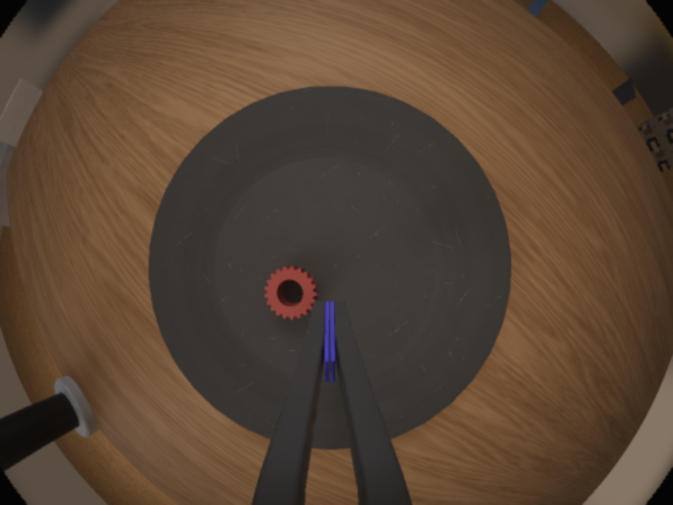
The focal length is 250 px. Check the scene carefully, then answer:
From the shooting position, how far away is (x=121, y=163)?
17.0cm

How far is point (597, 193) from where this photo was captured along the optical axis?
0.502ft

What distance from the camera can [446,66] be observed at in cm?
16.4

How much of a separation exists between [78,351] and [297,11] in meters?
0.463

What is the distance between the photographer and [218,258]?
157 millimetres

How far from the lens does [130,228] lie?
166 mm

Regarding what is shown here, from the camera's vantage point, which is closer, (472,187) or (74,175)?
(472,187)

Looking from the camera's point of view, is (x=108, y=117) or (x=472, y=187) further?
(x=108, y=117)

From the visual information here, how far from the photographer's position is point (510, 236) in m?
0.155

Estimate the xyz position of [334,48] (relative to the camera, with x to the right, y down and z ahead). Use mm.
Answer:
(-2, -181, 168)

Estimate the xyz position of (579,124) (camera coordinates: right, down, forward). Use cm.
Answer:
(27.7, -14.7, 15.7)

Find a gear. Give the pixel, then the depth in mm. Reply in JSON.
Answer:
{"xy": [278, 292], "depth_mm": 145}

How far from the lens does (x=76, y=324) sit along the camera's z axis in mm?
164

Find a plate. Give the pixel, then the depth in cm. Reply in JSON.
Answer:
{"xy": [360, 241], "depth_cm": 15.5}

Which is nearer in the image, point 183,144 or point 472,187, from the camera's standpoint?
point 472,187

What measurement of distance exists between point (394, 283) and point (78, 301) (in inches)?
12.95

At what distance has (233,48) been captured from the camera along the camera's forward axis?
172mm

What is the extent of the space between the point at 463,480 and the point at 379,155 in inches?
11.81

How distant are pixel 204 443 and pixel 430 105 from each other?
0.347 m
